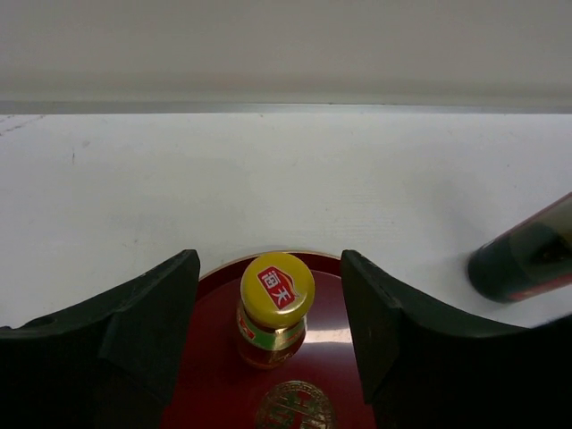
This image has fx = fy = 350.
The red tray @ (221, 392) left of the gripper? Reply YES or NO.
YES
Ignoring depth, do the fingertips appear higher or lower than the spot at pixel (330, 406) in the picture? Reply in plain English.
The fingertips are higher in the picture.
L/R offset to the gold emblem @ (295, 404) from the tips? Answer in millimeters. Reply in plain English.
For the fingers to line up with the gold emblem @ (295, 404), the hand should shift 19 millimeters right.
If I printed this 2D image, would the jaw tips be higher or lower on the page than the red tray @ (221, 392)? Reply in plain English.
The jaw tips are higher in the 2D image.
